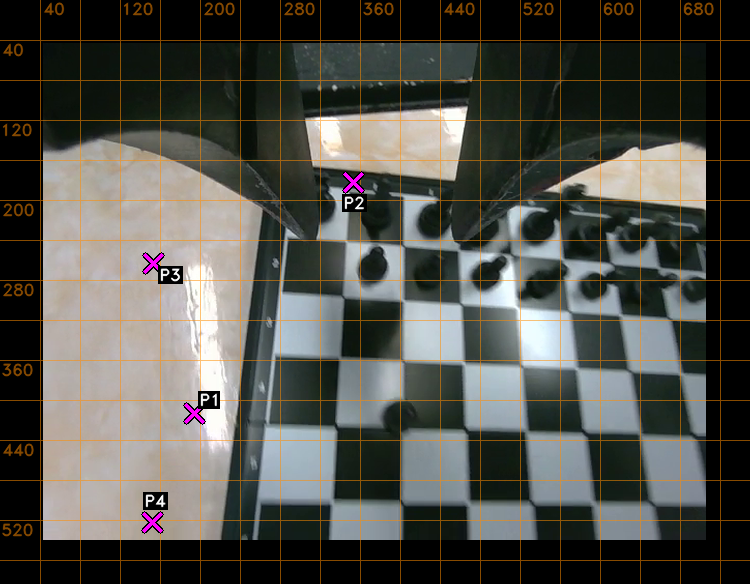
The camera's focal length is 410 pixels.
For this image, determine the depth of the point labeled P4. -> 7.2 in
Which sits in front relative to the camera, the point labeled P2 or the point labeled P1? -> the point labeled P1
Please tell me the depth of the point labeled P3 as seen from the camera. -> 8.6 in
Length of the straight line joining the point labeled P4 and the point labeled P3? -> 5.0 in
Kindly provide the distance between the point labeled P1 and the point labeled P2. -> 5.8 in
